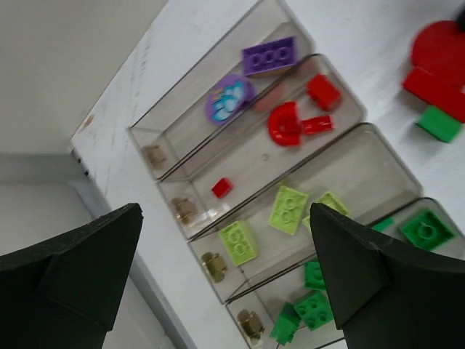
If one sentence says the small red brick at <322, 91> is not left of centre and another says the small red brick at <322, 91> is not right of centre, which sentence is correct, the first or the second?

the first

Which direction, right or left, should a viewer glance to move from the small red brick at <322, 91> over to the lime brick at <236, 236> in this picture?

left

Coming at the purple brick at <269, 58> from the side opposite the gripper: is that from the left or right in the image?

right

